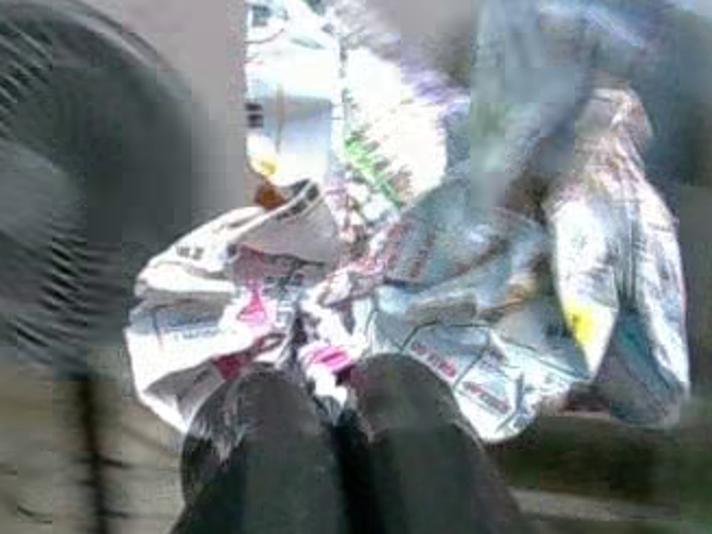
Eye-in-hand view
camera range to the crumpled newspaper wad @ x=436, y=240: 0.12 m
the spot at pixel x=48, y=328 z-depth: 0.60 m
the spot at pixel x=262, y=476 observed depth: 0.07 m
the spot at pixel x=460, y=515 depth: 0.07 m
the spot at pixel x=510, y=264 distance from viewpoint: 0.12 m
